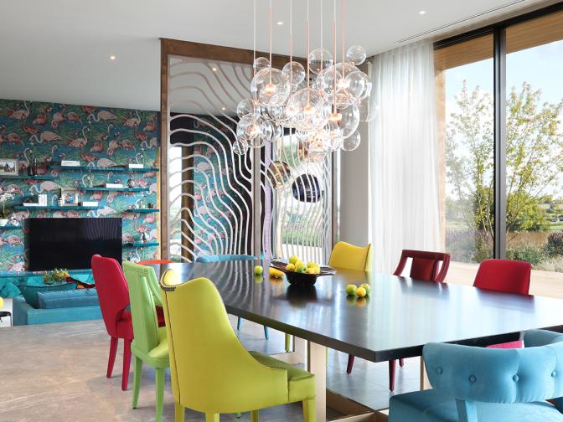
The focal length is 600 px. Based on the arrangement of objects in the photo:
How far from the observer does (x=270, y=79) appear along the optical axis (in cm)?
362

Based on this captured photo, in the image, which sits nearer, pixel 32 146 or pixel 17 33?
pixel 17 33

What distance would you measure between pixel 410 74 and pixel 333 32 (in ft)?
3.77

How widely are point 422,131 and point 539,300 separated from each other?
12.2 ft

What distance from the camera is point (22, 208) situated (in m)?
9.77

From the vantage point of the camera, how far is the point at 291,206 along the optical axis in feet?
24.0

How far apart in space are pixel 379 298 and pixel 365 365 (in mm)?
1689

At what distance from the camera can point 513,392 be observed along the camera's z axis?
62.0 inches

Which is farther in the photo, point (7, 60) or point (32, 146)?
point (32, 146)

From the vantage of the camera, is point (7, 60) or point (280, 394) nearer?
point (280, 394)

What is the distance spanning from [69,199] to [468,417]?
31.0 ft

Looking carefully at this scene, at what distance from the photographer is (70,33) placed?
5961 millimetres

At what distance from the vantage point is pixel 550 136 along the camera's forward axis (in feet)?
18.0

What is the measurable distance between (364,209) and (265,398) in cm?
505

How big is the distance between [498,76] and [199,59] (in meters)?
3.04

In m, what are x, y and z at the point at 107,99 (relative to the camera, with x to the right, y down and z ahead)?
(-2.82, -1.82, 9.72)

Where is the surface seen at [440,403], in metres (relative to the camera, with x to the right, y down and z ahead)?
(0.54, 0.66, 2.04)

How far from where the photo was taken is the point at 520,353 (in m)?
1.58

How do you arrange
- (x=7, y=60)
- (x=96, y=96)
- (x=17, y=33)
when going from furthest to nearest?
1. (x=96, y=96)
2. (x=7, y=60)
3. (x=17, y=33)

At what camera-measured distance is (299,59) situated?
7.18 meters

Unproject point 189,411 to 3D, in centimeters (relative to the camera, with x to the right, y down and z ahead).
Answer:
(-53, 116, 345)

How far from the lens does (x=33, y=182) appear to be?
9914 mm

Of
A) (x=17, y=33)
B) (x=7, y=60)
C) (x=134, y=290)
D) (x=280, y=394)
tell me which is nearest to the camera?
(x=280, y=394)
